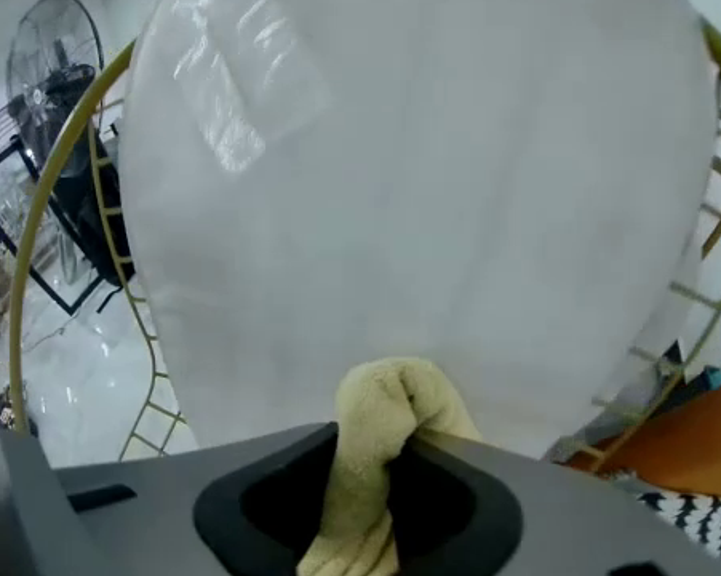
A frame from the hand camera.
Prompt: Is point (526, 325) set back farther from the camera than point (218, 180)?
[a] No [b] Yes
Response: a

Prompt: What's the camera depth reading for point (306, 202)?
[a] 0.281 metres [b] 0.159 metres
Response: b

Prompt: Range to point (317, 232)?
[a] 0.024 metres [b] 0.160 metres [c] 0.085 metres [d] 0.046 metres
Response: b

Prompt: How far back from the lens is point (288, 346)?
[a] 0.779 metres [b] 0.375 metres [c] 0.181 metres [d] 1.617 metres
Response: c

